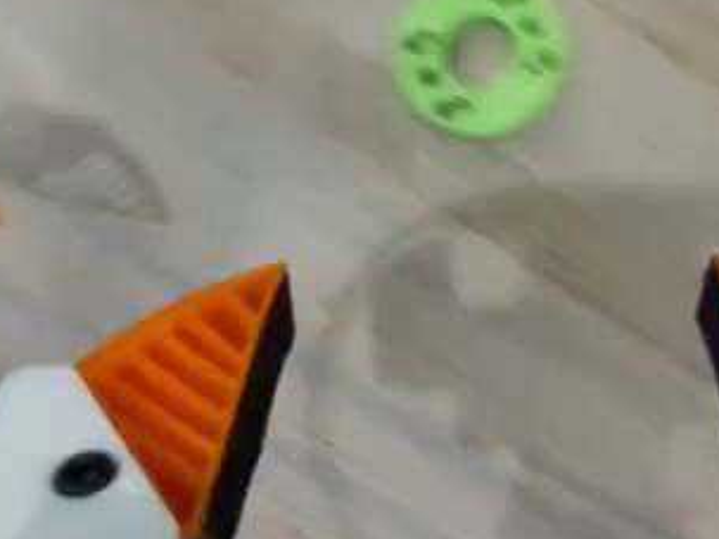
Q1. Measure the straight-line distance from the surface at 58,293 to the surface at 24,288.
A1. roughly 1.8 cm

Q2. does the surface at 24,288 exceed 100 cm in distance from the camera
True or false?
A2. false

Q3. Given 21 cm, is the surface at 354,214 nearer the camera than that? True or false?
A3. false

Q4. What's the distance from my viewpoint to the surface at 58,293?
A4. roughly 49.1 cm

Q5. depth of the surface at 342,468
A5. roughly 48.1 cm

